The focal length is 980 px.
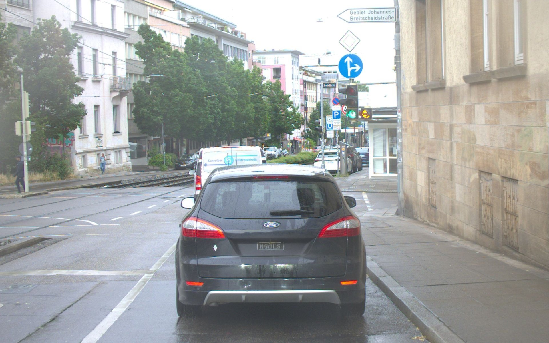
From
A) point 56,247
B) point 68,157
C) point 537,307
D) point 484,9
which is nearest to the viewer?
point 537,307

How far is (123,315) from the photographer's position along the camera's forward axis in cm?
978

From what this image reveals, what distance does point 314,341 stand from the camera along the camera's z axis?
8.45m

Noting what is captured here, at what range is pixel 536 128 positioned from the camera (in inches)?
469

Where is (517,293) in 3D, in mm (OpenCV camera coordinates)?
(2488, 1261, 9951)

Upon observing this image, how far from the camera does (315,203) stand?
843 cm

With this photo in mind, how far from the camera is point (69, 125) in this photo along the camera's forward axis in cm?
6316

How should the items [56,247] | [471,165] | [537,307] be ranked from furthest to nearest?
[56,247]
[471,165]
[537,307]

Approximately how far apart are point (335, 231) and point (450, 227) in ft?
32.9

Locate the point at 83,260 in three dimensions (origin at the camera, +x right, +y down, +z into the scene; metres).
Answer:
(-2.94, 1.43, 15.26)

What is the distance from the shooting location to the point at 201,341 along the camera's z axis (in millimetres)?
8428

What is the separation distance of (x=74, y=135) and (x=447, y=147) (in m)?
55.6

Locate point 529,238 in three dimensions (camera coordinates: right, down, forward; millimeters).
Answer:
(3259, 889, 12450)

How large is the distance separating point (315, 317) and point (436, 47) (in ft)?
40.6

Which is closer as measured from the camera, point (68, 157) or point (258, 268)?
point (258, 268)

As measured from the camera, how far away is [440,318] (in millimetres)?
8774

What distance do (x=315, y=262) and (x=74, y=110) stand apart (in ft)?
193

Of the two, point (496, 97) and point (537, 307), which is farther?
point (496, 97)

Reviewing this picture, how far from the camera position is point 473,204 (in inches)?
626

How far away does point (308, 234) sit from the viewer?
840cm

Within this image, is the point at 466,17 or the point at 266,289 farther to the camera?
the point at 466,17

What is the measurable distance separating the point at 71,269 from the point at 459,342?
7.52 metres

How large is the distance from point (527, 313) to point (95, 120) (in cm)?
6627
